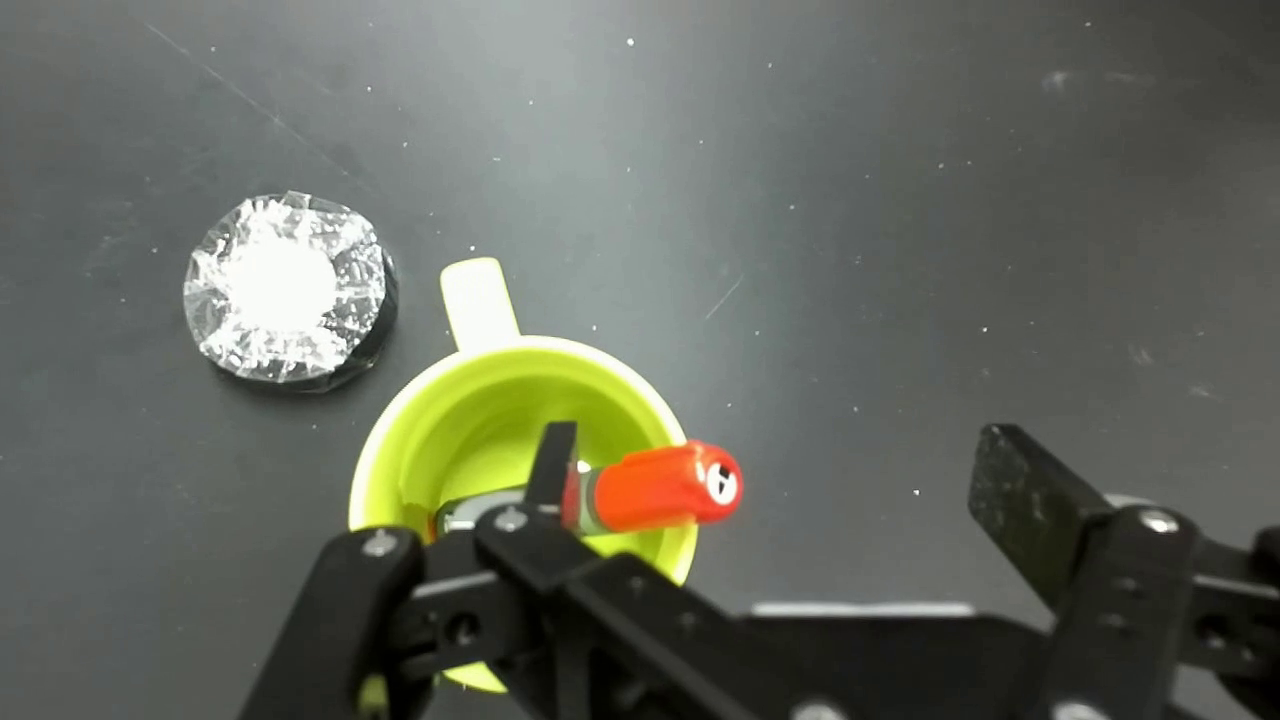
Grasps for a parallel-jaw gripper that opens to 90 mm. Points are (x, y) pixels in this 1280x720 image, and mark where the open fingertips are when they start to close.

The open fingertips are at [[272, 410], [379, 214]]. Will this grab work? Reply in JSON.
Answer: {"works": true}

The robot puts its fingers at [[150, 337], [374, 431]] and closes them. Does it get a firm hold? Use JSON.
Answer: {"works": false, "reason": "slips"}

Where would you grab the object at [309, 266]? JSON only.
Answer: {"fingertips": [[218, 390], [383, 211]]}

